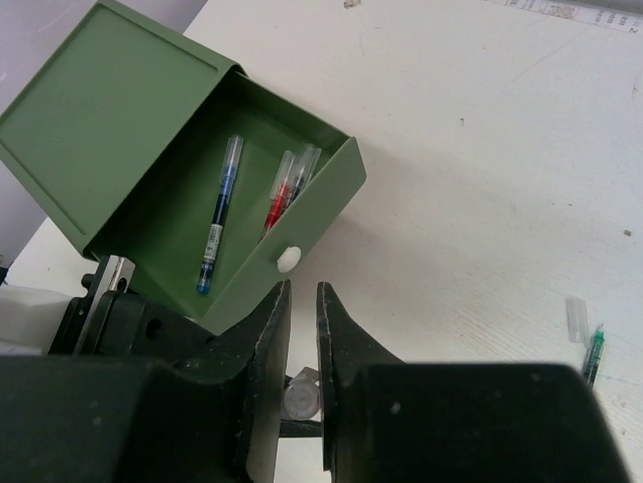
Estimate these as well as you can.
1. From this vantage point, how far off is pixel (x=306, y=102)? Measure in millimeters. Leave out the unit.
548
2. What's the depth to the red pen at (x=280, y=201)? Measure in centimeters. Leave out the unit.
32.3
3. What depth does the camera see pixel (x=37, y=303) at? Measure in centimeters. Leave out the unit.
16.0
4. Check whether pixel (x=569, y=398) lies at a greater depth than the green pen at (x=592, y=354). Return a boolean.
False
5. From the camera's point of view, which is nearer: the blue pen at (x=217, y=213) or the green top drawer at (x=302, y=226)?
green top drawer
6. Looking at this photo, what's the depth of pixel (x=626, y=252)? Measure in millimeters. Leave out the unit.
372
